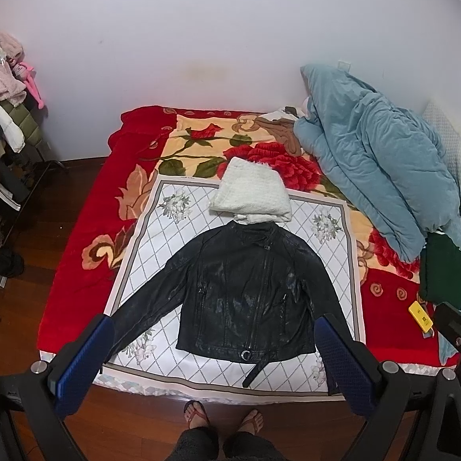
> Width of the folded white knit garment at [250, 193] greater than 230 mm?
yep
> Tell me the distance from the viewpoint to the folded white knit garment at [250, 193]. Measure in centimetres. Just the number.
90.2
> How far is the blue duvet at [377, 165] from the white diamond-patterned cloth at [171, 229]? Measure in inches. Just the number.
37.5
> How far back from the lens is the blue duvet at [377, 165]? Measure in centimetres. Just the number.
86.6
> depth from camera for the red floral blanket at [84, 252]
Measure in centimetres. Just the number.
85.2
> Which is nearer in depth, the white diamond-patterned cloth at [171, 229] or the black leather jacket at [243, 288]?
black leather jacket
